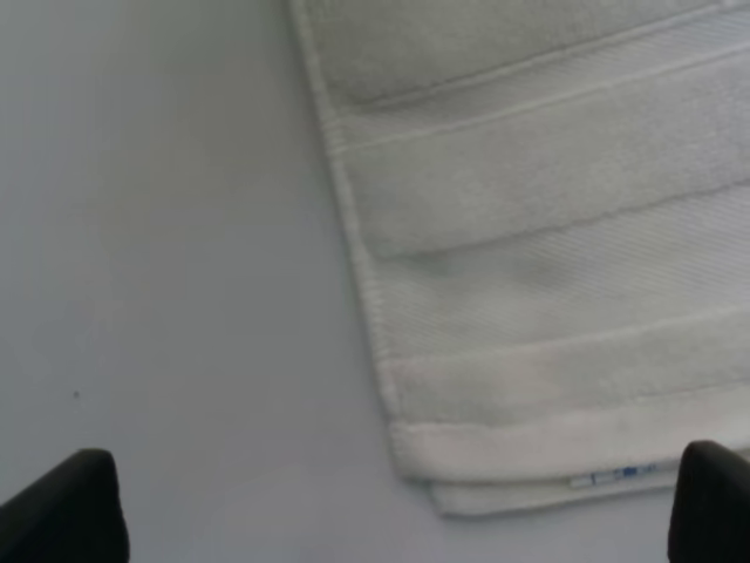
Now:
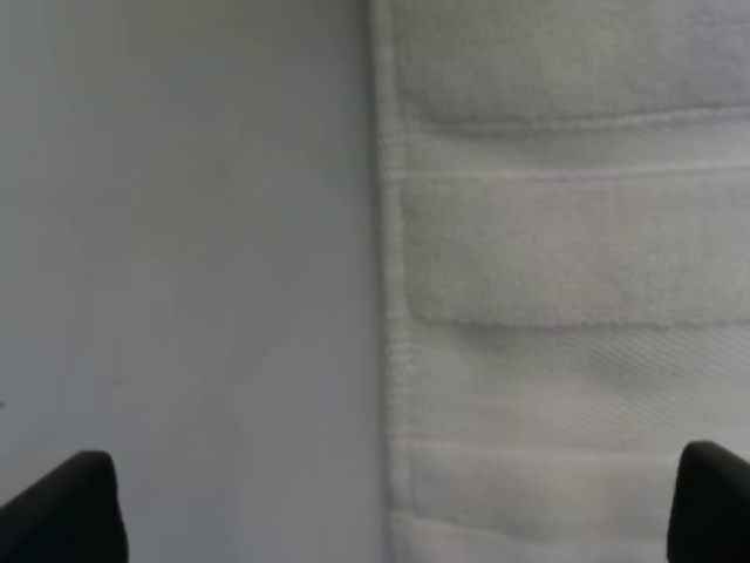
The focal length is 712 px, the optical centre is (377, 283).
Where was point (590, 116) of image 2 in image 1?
[469, 75]
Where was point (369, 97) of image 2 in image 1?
[306, 95]
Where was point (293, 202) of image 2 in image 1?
[266, 185]
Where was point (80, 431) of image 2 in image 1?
[139, 402]
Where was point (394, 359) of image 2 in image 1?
[365, 295]
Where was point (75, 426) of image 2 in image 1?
[134, 398]
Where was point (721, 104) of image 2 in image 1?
[563, 46]
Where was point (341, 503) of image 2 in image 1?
[349, 426]
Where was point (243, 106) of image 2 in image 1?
[217, 120]
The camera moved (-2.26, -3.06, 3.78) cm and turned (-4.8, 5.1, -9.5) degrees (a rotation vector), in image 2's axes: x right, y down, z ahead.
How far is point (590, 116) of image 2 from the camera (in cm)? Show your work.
In image 1: (469, 75)
Lens distortion: small
Without the rotation = (469, 75) rotated by (4.8, -5.1, 9.5) degrees = (446, 24)
Shift in x = 446 - 590 = -144 px
Pixels from centre = 446 - 377 = 69 px
Depth = (focal length * move right - pixels from centre * move ahead) / shift = (712 * (-2.26) - 69 * 3.78) / (-144) = (-1609.12 - 260.82) / (-144) = -1869.94 / (-144) = 13.0 cm
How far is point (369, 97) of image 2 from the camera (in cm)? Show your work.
In image 1: (306, 95)
Lens distortion: small
Without the rotation = (306, 95) rotated by (4.8, -5.1, 9.5) degrees = (277, 12)
Shift in x = 277 - 369 = -92 px
Pixels from centre = 277 - 377 = -100 px
Depth = (focal length * move right - pixels from centre * move ahead) / shift = (712 * (-2.26) - (-100) * 3.78) / (-92) = (-1609.12 - (-378)) / (-92) = -1231.12 / (-92) = 13.4 cm
